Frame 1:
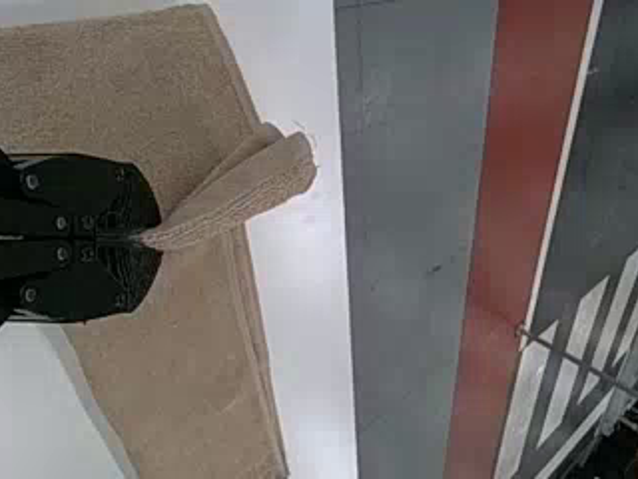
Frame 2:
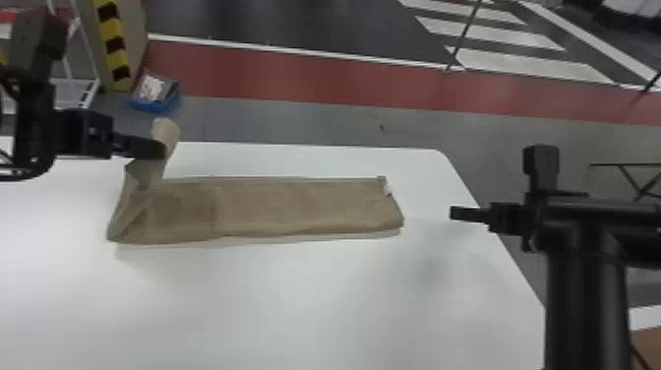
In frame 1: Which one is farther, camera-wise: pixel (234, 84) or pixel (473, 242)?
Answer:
pixel (473, 242)
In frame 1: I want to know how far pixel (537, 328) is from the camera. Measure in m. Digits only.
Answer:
3.562
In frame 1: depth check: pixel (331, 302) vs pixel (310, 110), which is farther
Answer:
pixel (331, 302)
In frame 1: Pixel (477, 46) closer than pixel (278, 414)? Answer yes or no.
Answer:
No
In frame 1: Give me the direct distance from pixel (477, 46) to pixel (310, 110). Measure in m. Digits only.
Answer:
1.659
